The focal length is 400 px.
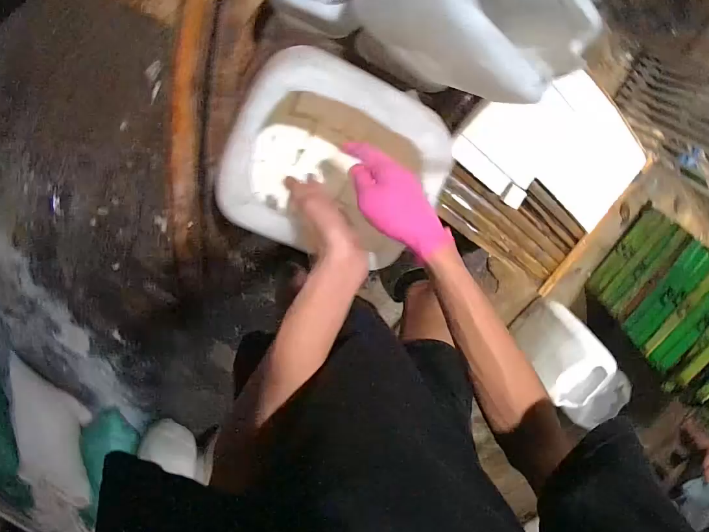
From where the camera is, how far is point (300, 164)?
57.9cm

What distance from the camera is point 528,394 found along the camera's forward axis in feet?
1.124

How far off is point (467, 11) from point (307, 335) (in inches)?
15.64

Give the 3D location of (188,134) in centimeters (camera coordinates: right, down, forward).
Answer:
(-28.4, -21.1, 59.6)

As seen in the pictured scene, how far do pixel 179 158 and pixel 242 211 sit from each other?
27.4cm

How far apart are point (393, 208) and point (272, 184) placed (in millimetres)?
243

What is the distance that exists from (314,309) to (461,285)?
141 mm

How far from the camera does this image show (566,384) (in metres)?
1.230

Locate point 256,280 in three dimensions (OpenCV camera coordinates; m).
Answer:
(-0.336, 0.048, 1.338)

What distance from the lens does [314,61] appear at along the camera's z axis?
1.232 feet

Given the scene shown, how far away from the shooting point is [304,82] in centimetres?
37.9

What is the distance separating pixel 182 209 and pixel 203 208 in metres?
0.041

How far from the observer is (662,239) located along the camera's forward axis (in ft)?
3.968

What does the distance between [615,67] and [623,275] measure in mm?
859

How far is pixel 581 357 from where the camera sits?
1.221 m

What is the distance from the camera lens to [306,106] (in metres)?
0.544

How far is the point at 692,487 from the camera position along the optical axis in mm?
2398

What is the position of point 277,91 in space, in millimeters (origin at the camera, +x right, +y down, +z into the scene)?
(-88, -180, 388)
